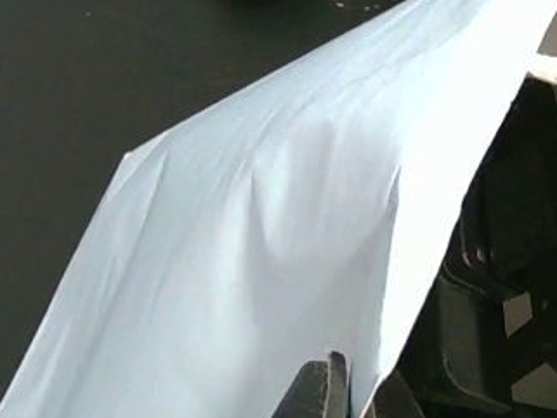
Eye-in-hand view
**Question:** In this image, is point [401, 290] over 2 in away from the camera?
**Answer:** Yes.

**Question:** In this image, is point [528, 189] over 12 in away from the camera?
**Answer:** No.

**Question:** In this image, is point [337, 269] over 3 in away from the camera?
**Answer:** Yes.

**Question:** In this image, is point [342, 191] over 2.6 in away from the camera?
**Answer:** Yes.

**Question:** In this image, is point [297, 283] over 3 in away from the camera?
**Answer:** Yes.

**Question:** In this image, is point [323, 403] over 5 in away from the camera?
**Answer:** No.

